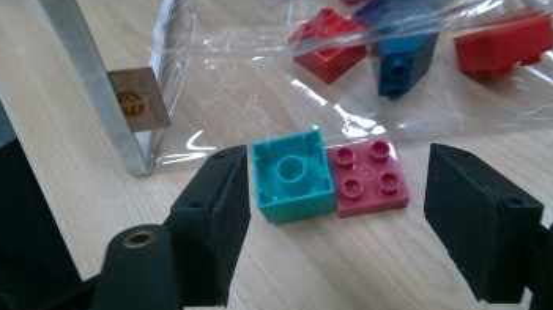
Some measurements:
**Question:** How long does the small label at pixel x=136, y=87 measure from end to end? No need to be exact.
**Answer:** ~3 cm

**Question:** Is the small label at pixel x=136, y=87's width under 3.9 cm?
**Answer:** yes

